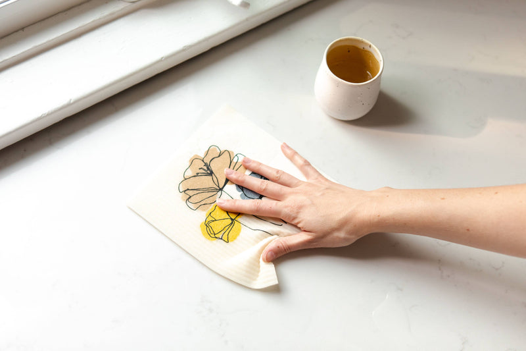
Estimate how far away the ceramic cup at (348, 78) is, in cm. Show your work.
Opposite edges: (348, 36), (348, 120)
True size ≈ 14.0 cm
Apparent size = 120 - 36 = 84 px
Focal length ≈ 380 px
Distance from the camera = focal length · true size / apparent size = 380 · 14.0 / 84 = 63.3 cm
